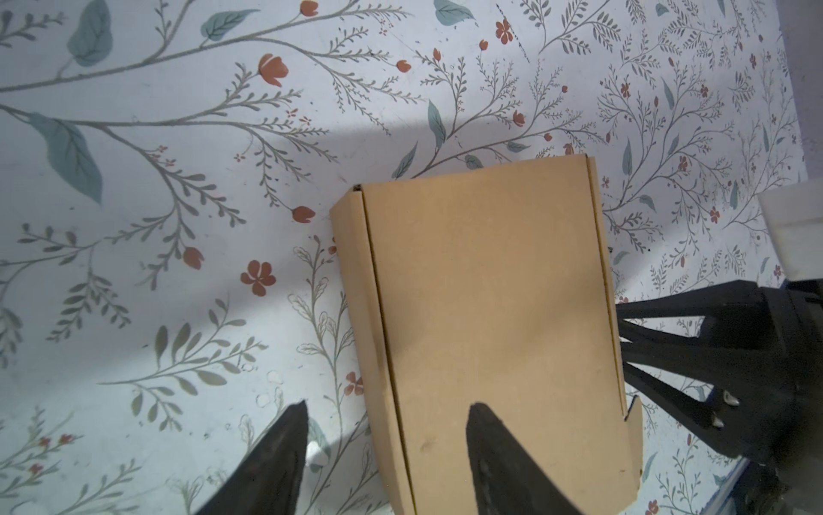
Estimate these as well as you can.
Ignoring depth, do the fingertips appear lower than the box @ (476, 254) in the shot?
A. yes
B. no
A. yes
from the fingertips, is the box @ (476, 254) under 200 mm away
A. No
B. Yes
B. Yes
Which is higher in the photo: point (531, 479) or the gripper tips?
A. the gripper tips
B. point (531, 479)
A. the gripper tips
